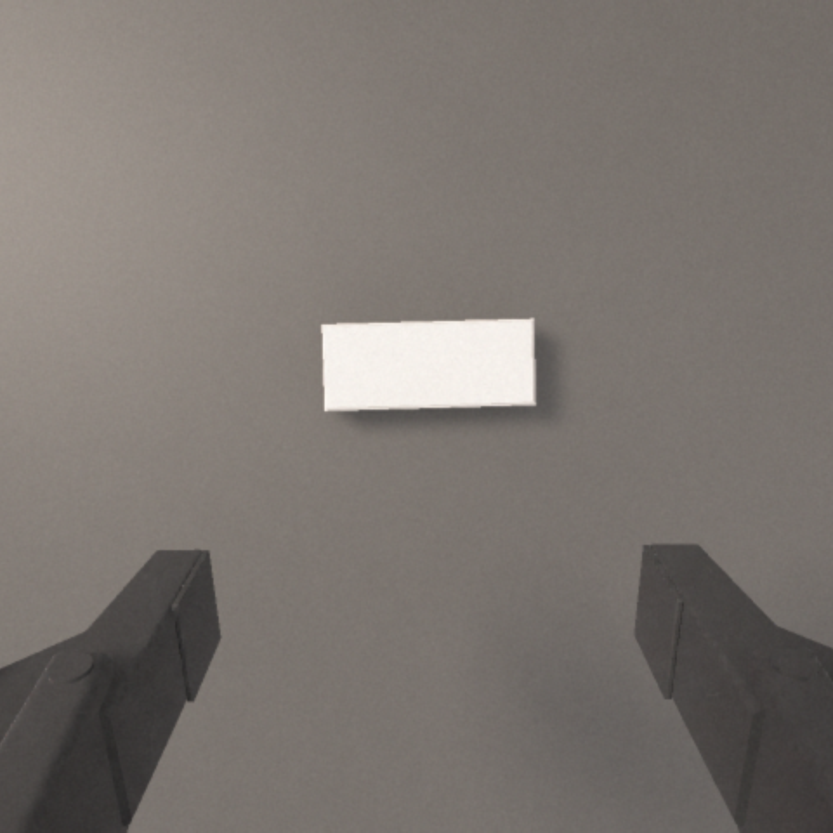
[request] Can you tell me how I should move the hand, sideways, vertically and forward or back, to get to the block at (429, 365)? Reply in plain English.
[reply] You'd move 0.2 centimetres to the right, 1.0 centimetres up and 9.8 centimetres forward.
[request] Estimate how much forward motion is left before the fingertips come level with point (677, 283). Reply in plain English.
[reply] Something like 12.4 centimetres.
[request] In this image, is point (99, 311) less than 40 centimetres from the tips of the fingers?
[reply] Yes
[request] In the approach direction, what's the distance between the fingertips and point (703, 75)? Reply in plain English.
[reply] About 14.2 centimetres, forward only.
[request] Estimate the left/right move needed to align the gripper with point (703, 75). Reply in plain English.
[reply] 8.5 centimetres to the right to line up with point (703, 75).
